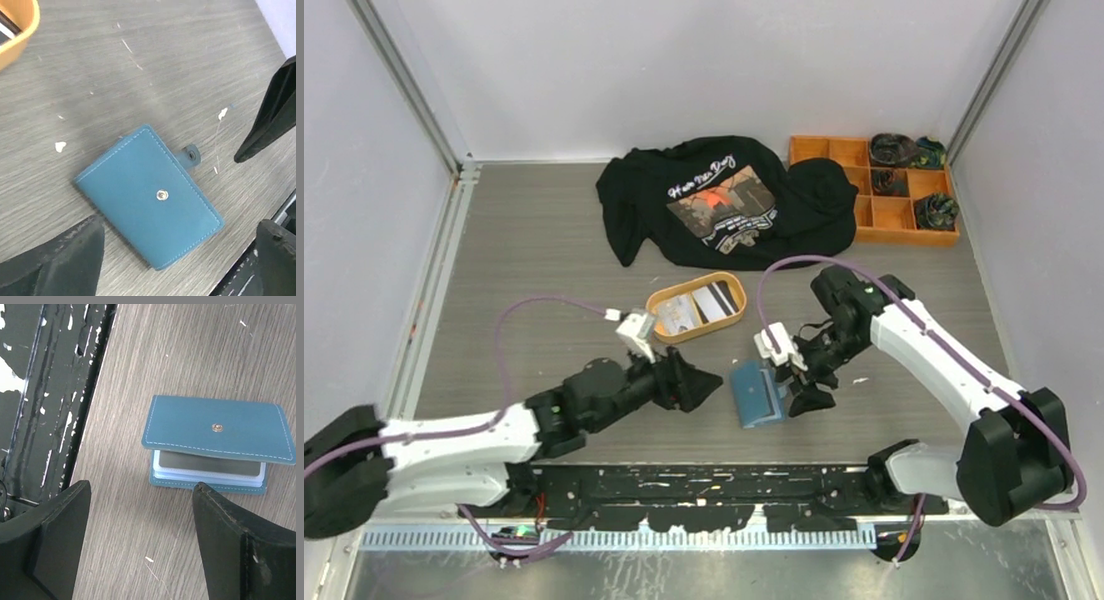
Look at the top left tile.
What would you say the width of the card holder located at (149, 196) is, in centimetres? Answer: around 10.2 centimetres
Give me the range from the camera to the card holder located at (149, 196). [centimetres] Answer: around 25.6 centimetres
